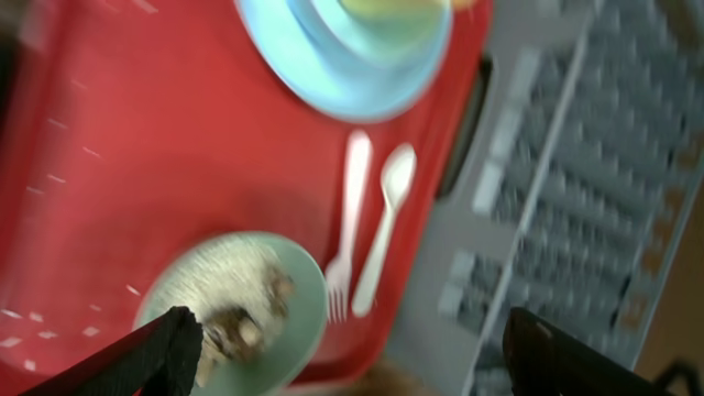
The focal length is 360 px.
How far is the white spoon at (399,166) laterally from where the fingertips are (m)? 0.043 m right
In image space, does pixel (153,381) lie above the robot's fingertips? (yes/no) no
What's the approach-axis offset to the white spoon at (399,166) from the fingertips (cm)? 22.7 cm
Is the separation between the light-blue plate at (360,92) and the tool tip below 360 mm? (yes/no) yes
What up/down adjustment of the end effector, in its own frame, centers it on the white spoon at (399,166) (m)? 0.041 m down
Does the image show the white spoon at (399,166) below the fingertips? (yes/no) no
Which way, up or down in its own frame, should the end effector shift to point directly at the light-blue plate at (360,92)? up
